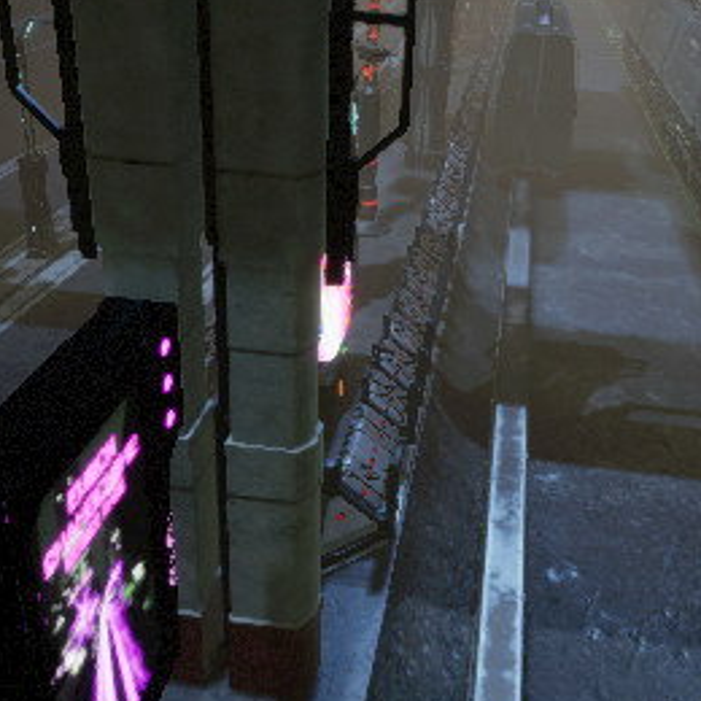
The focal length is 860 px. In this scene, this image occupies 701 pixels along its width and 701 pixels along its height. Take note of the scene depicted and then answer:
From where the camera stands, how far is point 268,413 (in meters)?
8.97

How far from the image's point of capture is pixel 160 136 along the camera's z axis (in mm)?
7681

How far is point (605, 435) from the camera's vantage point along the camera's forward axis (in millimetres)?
17647

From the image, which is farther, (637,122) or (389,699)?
(637,122)

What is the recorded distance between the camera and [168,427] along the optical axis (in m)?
6.80

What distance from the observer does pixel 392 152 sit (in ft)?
101

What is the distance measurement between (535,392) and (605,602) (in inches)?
243

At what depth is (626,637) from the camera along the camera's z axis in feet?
42.9

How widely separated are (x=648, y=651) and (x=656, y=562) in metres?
1.99

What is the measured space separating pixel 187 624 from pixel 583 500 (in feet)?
26.8

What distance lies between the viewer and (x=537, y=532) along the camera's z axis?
1509cm

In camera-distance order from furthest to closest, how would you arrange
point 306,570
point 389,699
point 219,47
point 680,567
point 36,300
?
point 36,300 > point 680,567 > point 389,699 > point 306,570 > point 219,47

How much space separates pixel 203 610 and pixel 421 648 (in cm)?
357

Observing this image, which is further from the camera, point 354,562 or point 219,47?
point 354,562

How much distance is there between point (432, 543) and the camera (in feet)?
46.8

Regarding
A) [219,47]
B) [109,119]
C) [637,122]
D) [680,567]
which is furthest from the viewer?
[637,122]

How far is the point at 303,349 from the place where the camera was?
28.2ft

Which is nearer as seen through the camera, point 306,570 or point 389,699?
point 306,570

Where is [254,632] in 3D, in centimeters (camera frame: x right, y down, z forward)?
(-102, 320, 1039)

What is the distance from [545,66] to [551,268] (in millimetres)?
7727

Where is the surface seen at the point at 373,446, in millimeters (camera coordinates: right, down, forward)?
(465, 1536, 14457)

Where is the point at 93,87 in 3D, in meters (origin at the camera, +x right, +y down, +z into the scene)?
(-2.17, -2.29, 7.59)

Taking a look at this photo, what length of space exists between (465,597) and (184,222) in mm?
8137
